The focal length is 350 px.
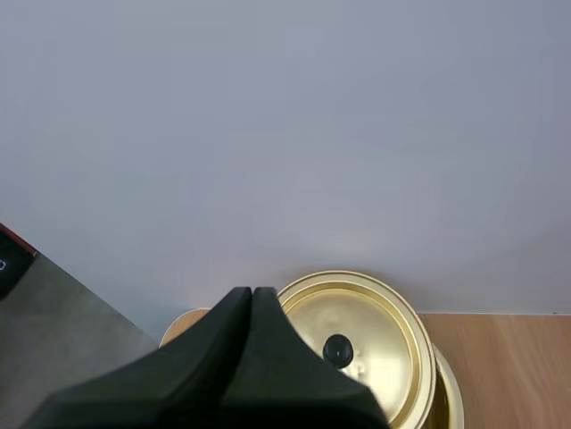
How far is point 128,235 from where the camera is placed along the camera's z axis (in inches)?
15.16

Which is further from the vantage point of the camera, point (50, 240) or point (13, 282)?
point (13, 282)

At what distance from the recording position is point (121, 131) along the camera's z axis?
0.271 meters

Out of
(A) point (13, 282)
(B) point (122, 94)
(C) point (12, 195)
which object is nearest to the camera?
(B) point (122, 94)

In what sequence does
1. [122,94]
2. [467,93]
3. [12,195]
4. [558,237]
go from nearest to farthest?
1. [467,93]
2. [122,94]
3. [558,237]
4. [12,195]

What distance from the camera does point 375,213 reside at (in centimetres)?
30.4

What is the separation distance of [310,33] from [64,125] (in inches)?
8.19

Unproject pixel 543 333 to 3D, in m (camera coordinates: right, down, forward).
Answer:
(0.270, 0.129, 0.368)

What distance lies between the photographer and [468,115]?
0.223m

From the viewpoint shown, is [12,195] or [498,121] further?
[12,195]

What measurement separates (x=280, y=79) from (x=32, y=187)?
28.0 centimetres

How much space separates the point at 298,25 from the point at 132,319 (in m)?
0.543

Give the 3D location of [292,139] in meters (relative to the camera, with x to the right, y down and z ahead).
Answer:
(0.000, -0.054, 0.256)

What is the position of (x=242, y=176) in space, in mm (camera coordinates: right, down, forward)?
(-42, -31, 292)

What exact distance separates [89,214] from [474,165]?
1.199 feet

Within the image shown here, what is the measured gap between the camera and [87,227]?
0.384 meters

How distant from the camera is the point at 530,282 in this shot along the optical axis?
0.348m

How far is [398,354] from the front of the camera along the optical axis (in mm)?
325

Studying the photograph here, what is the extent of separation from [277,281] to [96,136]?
9.65 inches

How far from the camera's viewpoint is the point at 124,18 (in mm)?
203

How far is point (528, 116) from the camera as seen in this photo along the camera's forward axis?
21.7 cm

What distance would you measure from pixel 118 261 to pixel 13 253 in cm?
191.8

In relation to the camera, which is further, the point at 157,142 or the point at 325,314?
the point at 325,314
